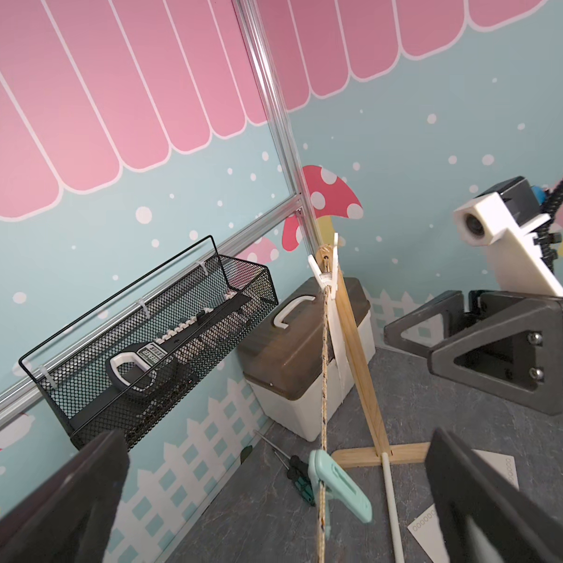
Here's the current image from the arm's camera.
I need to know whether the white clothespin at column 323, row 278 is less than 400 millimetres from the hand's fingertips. yes
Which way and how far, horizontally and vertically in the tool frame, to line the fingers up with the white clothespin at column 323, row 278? right 58 millimetres and down 79 millimetres
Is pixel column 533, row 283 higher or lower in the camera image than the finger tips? higher
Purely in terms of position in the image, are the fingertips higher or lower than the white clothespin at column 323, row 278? lower
